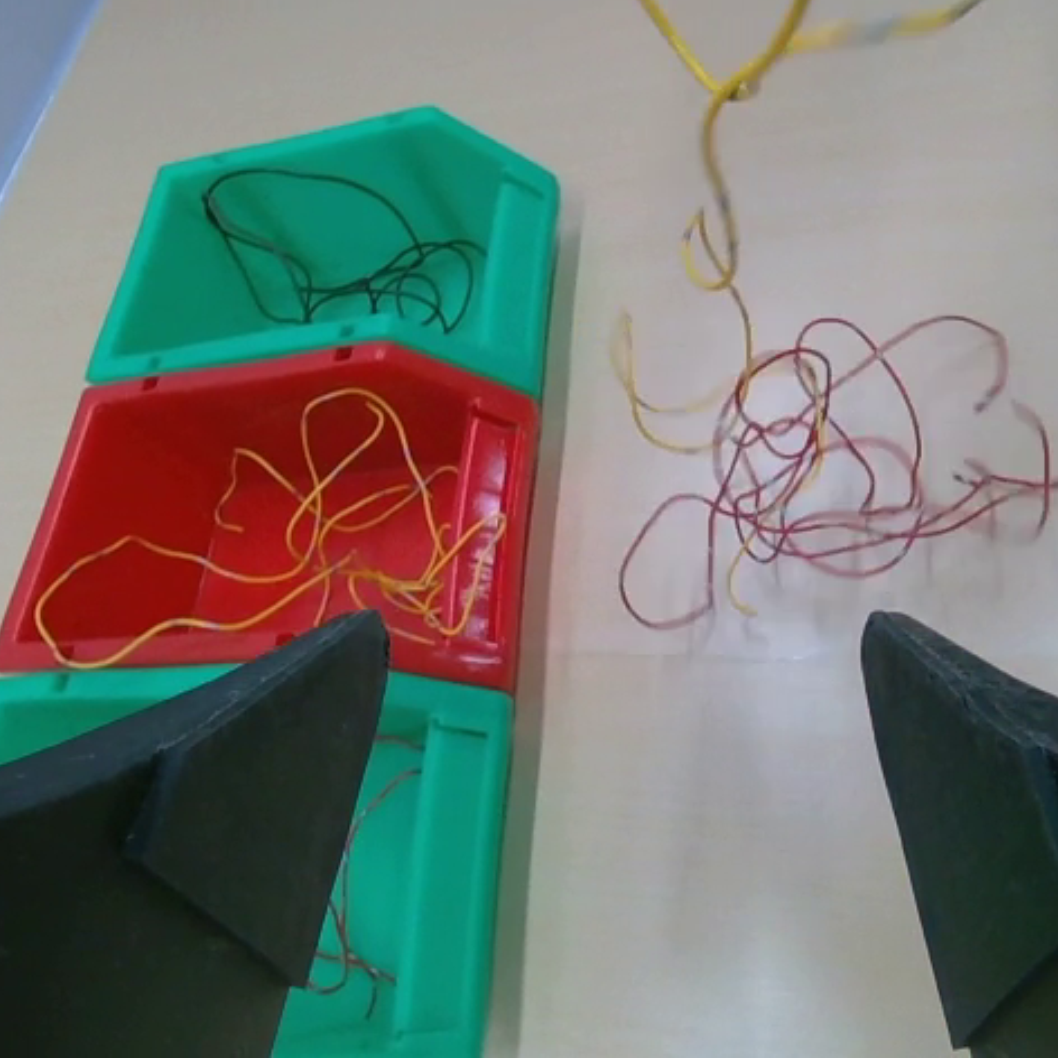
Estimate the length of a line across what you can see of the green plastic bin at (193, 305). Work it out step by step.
Actual size ~ 18.5 cm
Edges: (135, 240), (552, 255)
Size in the image = sqrt((552 - 135)**2 + (255 - 240)**2) = 417 px
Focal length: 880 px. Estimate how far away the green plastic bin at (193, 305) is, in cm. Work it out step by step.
Depth = focal length * actual size / size in the image = 880 * 18.5 / 417 = 39.0 cm
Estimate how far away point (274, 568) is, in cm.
38.5
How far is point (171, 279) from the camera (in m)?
0.39
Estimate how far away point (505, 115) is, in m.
0.48
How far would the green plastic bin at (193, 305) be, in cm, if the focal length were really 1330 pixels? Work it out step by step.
Depth = focal length * actual size / size in the image = 1330 * 18.5 / 417 = 59.0 cm
